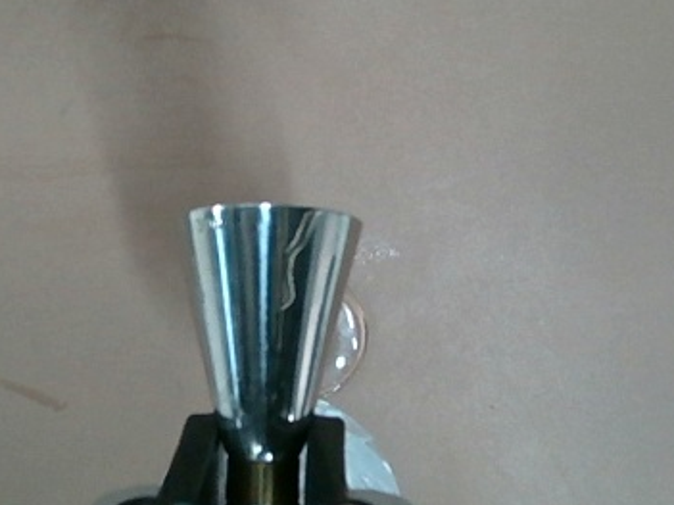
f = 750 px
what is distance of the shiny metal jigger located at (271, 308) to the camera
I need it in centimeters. 14.3 cm
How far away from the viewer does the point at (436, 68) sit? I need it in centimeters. 32.6 cm
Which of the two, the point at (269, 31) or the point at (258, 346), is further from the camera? the point at (269, 31)
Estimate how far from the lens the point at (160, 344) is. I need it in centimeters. 36.5 cm
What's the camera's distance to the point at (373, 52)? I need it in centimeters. 32.3 cm
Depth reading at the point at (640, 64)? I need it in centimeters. 32.7 cm
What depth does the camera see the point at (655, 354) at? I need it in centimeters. 37.0 cm
